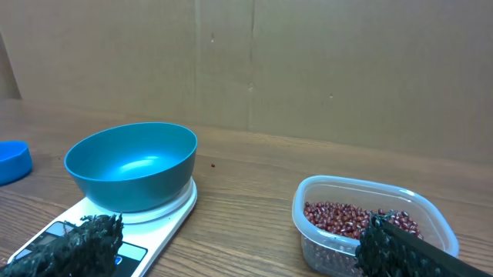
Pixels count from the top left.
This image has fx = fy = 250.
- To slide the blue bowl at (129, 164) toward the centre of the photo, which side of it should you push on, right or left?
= left
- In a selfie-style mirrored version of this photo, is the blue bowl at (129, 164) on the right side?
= yes
